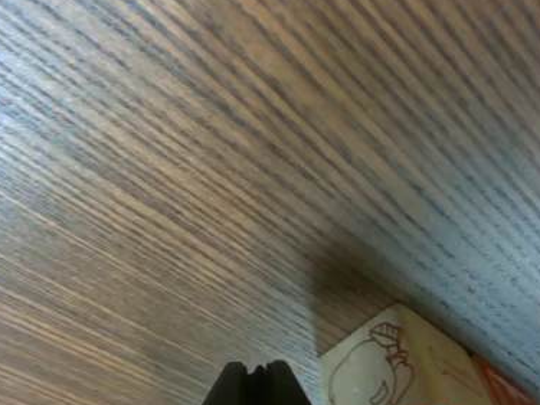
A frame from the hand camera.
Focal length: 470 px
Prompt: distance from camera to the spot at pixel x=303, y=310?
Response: 0.119 m

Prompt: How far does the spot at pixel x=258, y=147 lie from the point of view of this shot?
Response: 0.096 m

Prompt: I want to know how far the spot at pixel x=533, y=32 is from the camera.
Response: 0.085 m

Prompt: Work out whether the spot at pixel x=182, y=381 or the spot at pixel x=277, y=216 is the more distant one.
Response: the spot at pixel x=182, y=381

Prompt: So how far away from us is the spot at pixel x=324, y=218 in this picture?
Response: 0.105 m

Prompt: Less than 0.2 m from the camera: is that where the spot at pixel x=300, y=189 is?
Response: yes

